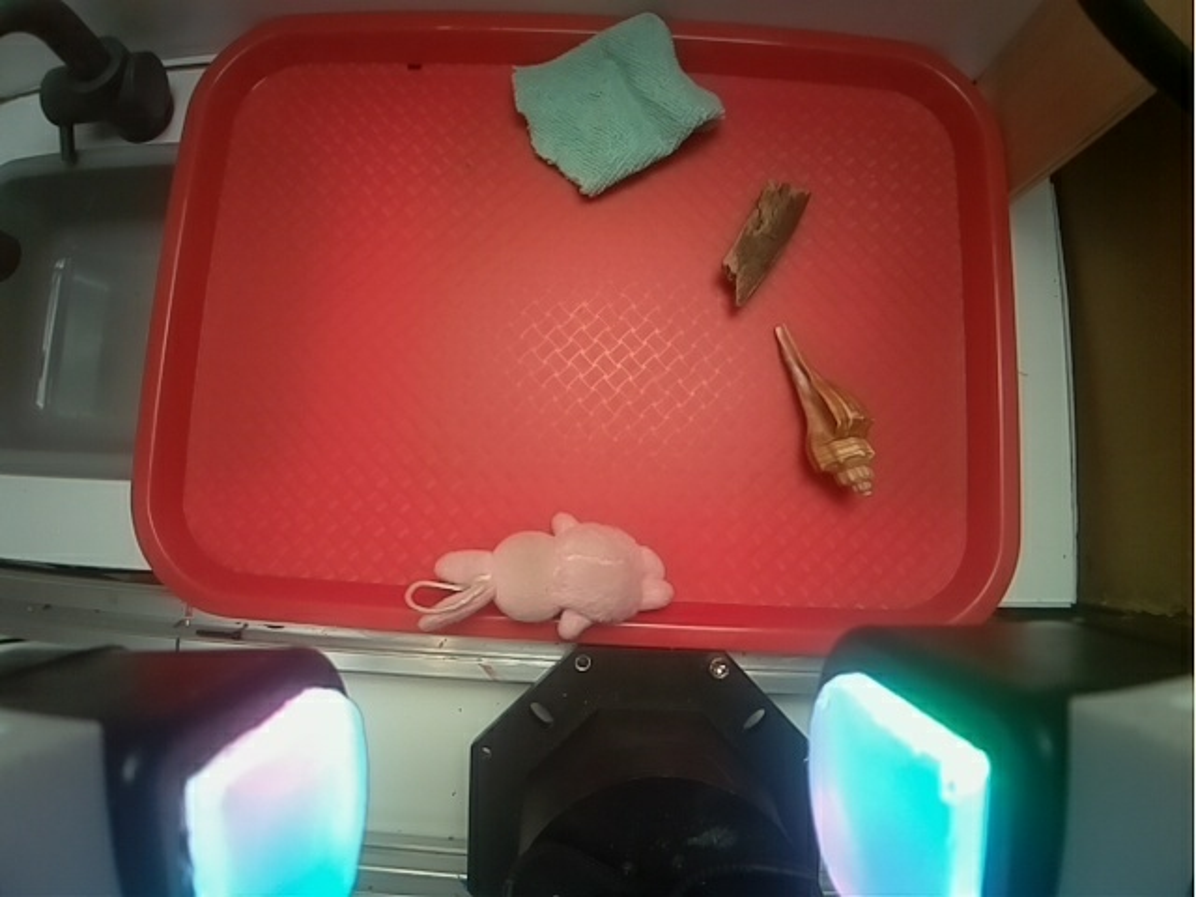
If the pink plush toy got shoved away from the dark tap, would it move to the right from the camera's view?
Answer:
Yes.
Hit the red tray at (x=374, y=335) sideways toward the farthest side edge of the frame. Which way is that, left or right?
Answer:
Right.
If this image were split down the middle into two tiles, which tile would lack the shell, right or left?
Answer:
Left.
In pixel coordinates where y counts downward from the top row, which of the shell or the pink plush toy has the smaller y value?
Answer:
The shell.
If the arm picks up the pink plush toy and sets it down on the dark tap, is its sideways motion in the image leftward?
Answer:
Yes.
